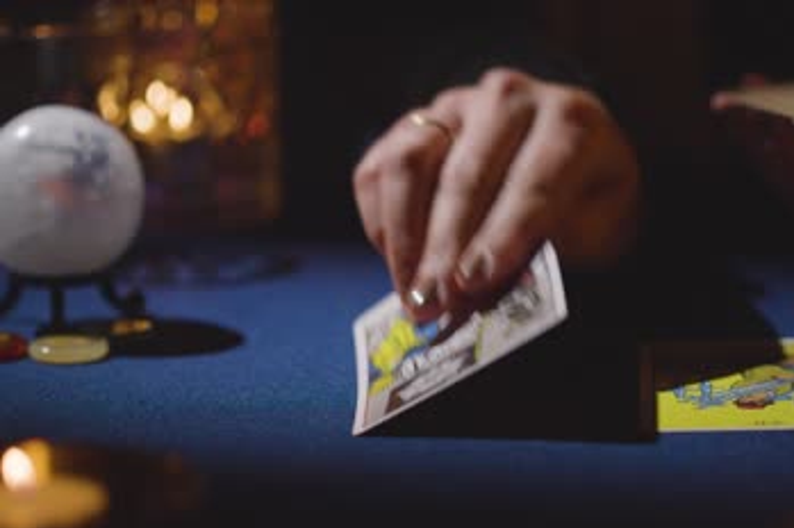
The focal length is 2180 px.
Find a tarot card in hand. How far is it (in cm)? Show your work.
Pixel: (449, 353)
Edge pixels: (358, 385), (560, 287)
Size in the image = √((560 − 358)² + (385 − 287)²) = 225 px
Real size ≈ 7.0 cm
Distance = focal length × real size / size in the image = 2180 × 7.0 / 225 = 67.8 cm
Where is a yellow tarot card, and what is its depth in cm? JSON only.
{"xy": [781, 392], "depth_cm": 67.9}
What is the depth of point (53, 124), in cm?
74.9
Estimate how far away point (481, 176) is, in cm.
74.9
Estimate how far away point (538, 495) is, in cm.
60.0
